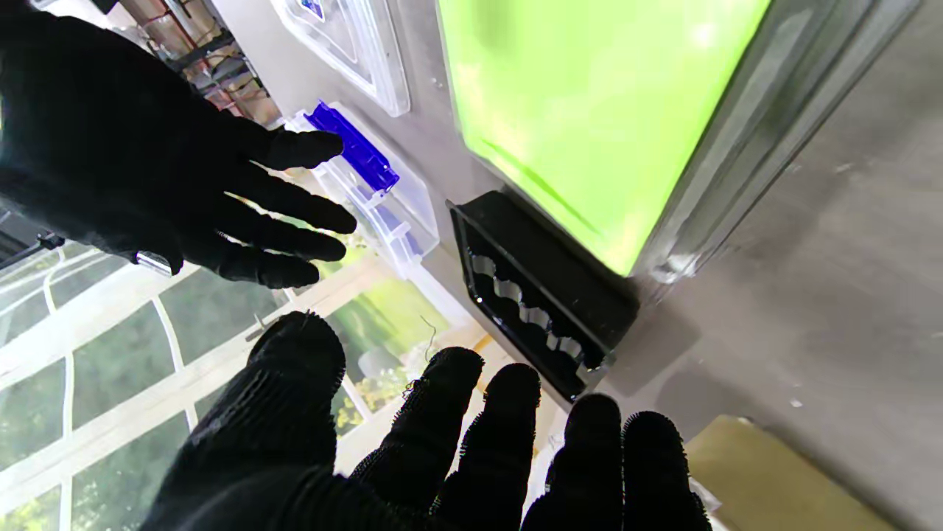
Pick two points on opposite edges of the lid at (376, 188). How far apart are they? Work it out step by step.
True span ≈ 19.3 cm
Edges: (314, 112), (428, 251)
Span in the image = √((428 - 314)² + (251 - 112)²) = 180 px
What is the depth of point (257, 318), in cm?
68.7
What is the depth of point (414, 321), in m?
0.626
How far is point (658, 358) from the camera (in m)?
0.251
